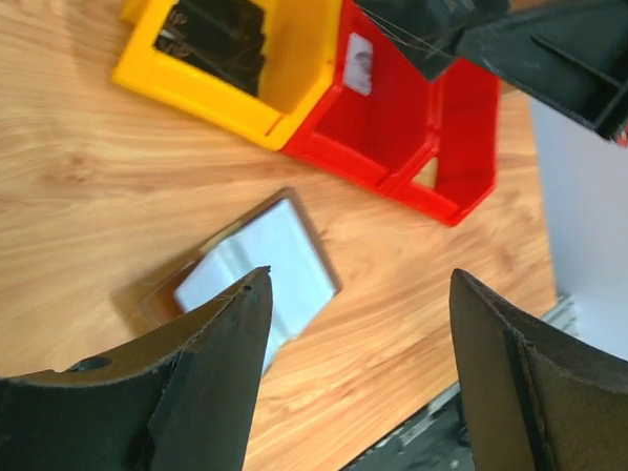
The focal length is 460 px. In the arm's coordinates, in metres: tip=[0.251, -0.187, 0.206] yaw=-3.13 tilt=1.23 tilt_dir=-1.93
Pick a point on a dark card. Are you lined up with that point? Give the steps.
Dark card: pixel (425, 2)
Going straight down, the gripper lands at: (133, 288)
Gap right in the image ≈ 0.052 m
Gap up in the image ≈ 0.133 m
Image right, in the arm's axes = (cos(yaw), sin(yaw)) = (cos(-3.13), sin(-3.13)) = (-1.000, -0.012)
Image up, in the arm's axes = (-sin(yaw), cos(yaw)) = (0.012, -1.000)
Move = gap right * image right + gap up * image up = 0.052 * (-1.000, -0.012) + 0.133 * (0.012, -1.000) = (-0.050, -0.134) m
New position = tip + move = (0.251, -0.187) + (-0.050, -0.134) = (0.201, -0.321) m
Distance to move = sqrt((-0.050)^2 + (-0.134)^2) = 0.143 m
Lined up (within 0.02 m)? 0.143 >= 0.02, so no
